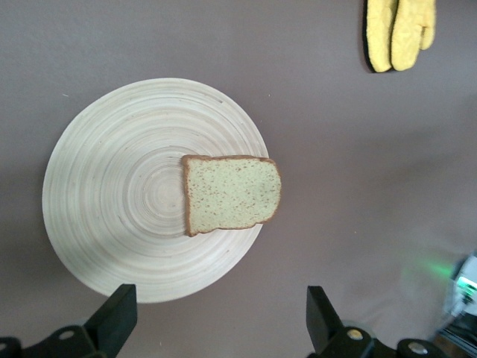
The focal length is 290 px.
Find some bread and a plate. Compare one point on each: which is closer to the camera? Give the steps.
Bread: at (232, 194), depth ≈ 41.7 cm
Plate: at (112, 194), depth ≈ 36.3 cm
Depths: 36.3 < 41.7
Closer to the camera: plate
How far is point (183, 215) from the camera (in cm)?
42.3
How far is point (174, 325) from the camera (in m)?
0.47
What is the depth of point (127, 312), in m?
0.14
